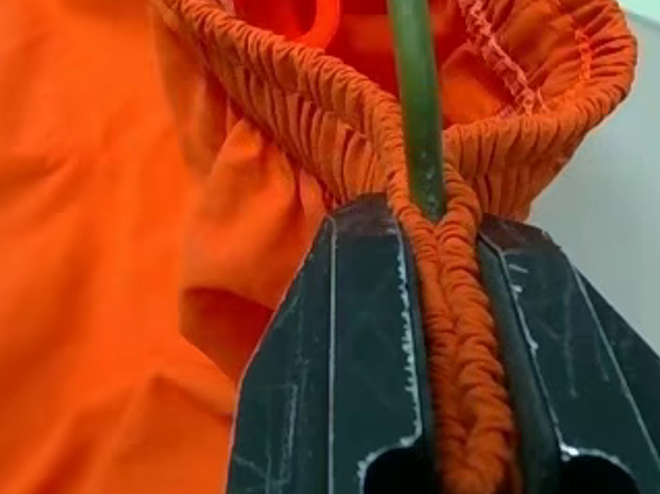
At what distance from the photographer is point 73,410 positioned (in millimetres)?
227

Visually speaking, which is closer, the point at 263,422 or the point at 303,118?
the point at 263,422

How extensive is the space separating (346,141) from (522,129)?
0.023 m

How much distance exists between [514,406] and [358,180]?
0.048 m

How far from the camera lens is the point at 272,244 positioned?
127 millimetres

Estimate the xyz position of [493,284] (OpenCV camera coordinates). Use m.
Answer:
(0.014, 0.003, 0.072)

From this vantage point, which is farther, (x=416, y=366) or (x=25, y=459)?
(x=25, y=459)

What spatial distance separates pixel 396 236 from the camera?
2.93 inches

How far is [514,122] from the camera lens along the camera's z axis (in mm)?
101

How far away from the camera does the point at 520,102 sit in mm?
126

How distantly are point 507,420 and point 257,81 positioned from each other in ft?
0.223

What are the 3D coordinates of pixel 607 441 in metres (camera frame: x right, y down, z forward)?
(0.020, 0.014, 0.059)

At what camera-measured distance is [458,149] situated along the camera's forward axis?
9.7cm

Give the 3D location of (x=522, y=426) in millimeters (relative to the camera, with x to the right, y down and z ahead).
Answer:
(14, 13, 62)

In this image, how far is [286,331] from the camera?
68 millimetres

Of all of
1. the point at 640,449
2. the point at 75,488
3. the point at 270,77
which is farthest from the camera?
the point at 75,488

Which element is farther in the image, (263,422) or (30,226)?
(30,226)

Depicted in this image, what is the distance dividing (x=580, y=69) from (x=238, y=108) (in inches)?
2.03

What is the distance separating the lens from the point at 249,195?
0.421 ft

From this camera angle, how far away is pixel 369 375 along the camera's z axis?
0.062 m

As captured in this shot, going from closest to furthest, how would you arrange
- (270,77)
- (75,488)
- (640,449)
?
(640,449)
(270,77)
(75,488)

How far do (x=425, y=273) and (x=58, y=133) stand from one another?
0.213 meters
